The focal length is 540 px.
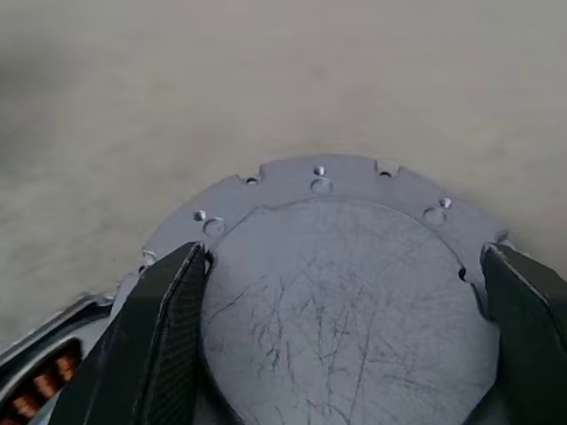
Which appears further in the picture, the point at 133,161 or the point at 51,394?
the point at 133,161

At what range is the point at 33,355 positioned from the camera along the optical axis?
12.2 cm

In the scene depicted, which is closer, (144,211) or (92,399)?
(92,399)

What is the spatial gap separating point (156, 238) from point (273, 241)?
2.6 cm

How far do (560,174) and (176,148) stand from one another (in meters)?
0.114

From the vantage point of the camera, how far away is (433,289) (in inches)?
3.91

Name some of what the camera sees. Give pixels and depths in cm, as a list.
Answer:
- lid [346, 331]: 9.5 cm

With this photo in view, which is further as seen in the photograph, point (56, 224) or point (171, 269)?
point (56, 224)

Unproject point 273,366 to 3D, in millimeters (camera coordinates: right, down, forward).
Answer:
(-2, 26, 92)

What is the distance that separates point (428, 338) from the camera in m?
0.094

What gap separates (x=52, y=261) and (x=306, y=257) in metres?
0.085

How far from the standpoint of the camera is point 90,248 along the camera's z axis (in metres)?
0.154

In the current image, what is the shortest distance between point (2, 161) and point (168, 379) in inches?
5.53

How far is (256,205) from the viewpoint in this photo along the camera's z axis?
0.116m

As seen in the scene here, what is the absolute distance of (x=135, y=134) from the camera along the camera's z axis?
18.0 cm

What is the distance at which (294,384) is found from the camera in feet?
0.294

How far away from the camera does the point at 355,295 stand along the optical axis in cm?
9.9

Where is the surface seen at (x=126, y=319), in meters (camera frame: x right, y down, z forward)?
(-0.023, 0.015, 0.079)
